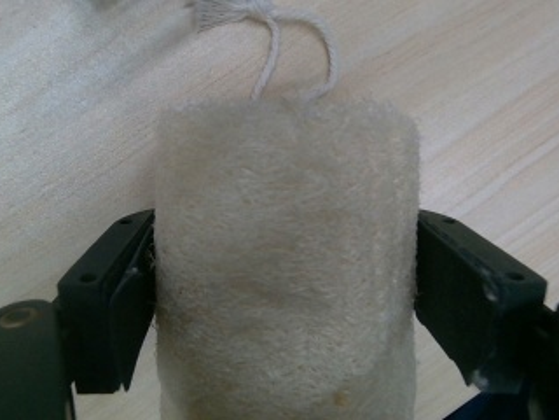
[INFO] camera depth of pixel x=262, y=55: 11.4 centimetres
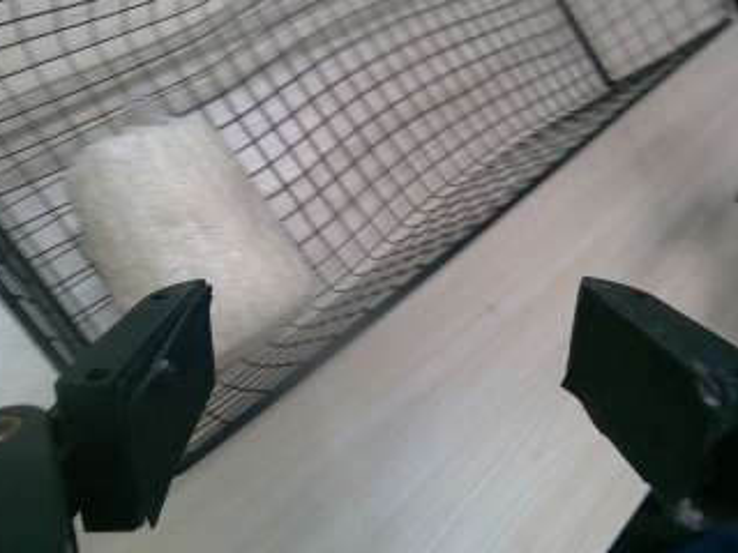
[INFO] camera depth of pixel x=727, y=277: 38.0 centimetres
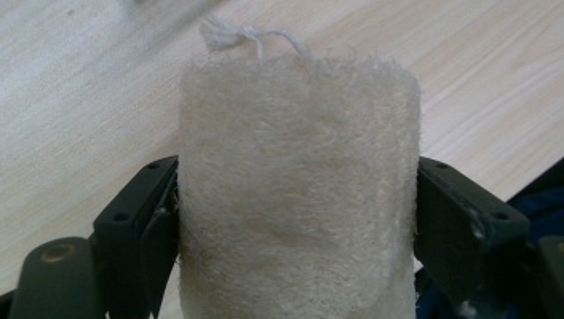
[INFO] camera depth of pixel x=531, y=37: 19.8 centimetres
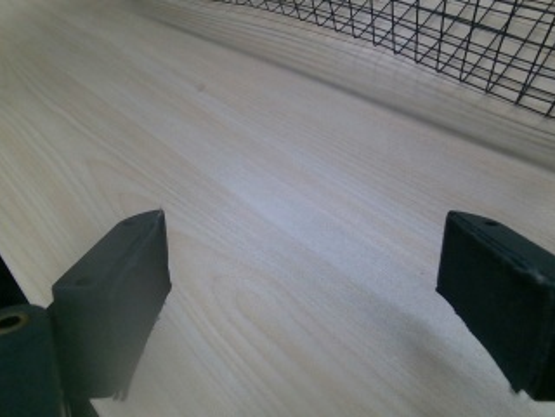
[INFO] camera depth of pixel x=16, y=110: 27.8 centimetres
